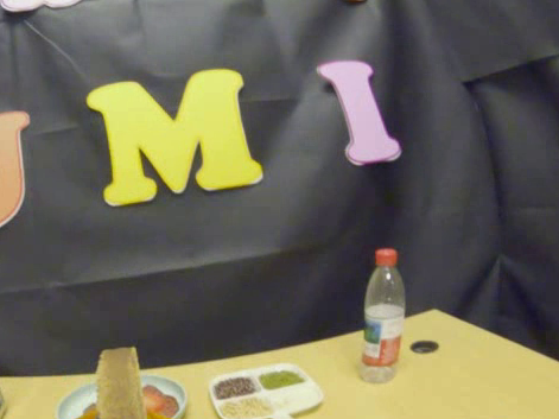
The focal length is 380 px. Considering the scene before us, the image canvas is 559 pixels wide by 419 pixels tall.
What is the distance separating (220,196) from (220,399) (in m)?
0.487

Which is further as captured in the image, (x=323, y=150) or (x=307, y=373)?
(x=323, y=150)

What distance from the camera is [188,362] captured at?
0.778m

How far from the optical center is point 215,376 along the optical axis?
0.603 meters

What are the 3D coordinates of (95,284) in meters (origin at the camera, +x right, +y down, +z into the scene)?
(-0.381, 0.181, 0.721)

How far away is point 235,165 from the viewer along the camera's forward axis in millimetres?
845

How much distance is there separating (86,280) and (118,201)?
21.0 centimetres

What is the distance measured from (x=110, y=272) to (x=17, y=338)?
0.938 ft

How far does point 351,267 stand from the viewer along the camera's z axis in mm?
917

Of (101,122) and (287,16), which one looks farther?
(287,16)

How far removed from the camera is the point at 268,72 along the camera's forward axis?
2.875 feet

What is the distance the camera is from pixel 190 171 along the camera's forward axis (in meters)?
0.814

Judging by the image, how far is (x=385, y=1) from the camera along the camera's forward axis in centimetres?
95.1

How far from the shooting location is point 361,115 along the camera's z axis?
92.4 centimetres

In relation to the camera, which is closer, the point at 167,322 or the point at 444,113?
the point at 167,322

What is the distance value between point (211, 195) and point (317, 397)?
0.522 meters

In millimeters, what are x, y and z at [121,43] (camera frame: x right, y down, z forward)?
(-329, -462, 769)

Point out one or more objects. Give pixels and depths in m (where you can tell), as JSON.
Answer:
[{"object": "upright bread slice", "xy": [120, 413]}, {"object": "red-capped bottle", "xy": [385, 318], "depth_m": 0.541}]
